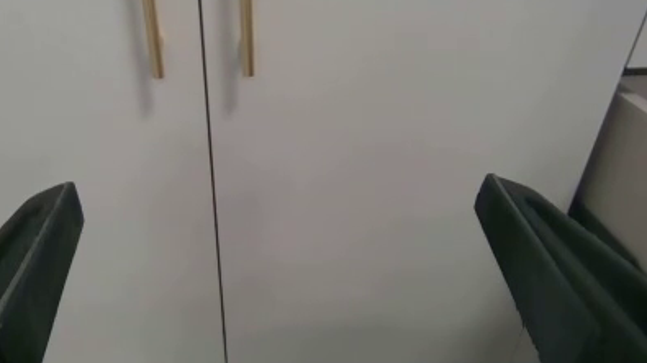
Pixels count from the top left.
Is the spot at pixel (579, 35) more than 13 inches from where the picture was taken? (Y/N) Y
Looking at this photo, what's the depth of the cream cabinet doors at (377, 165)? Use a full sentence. The camera sees the cream cabinet doors at (377, 165) at a depth of 24.1 inches.
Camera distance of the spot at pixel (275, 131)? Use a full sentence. In camera coordinates, the spot at pixel (275, 131) has a depth of 22.3 inches.
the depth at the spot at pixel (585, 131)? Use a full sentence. The distance between the camera and the spot at pixel (585, 131) comes out to 24.8 inches.
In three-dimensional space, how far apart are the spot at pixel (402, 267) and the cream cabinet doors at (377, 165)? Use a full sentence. Measured point to point, the spot at pixel (402, 267) and the cream cabinet doors at (377, 165) are 6.4 inches apart.
